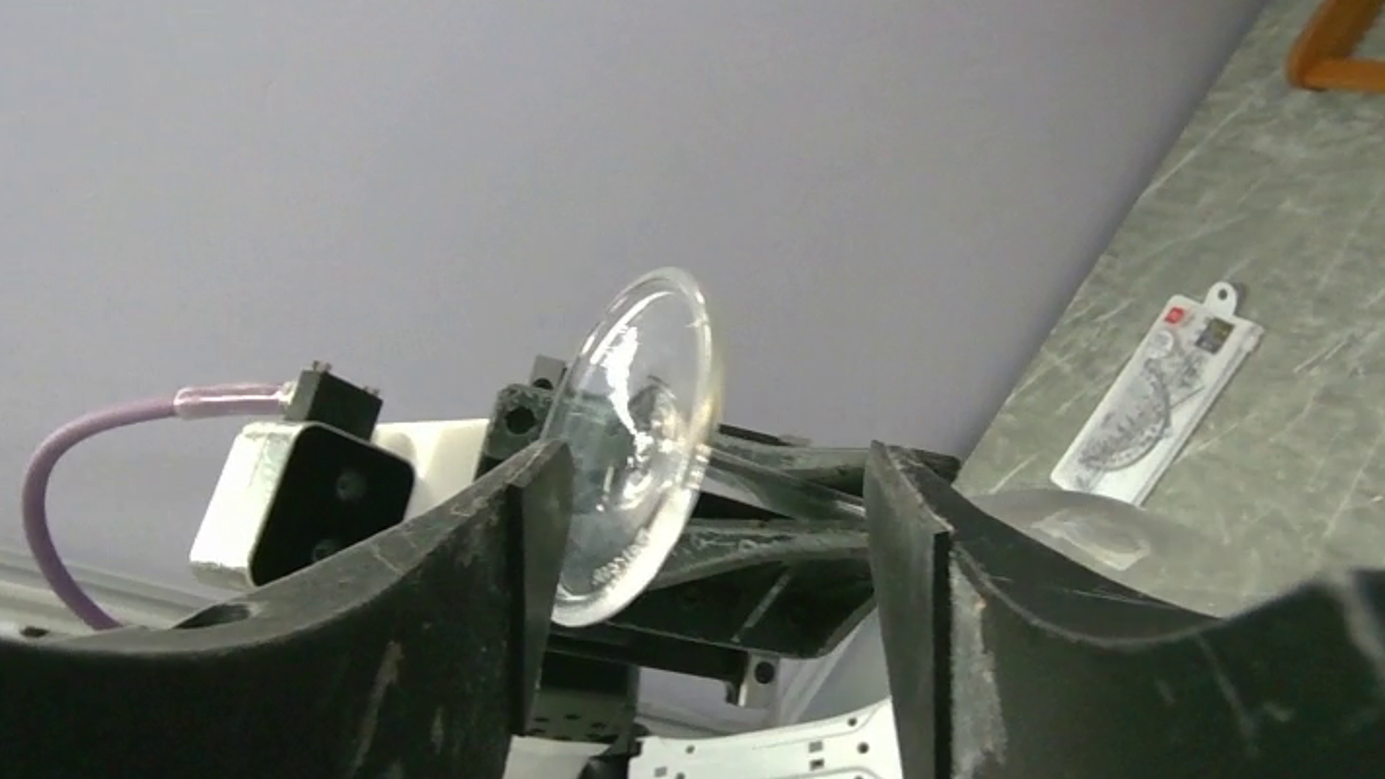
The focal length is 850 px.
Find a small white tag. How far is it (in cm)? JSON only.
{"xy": [1198, 341], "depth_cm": 61.7}
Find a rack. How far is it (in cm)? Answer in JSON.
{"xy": [1329, 43], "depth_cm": 60.4}
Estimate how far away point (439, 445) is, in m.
0.242
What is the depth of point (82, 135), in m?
0.509
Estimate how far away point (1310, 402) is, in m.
0.538
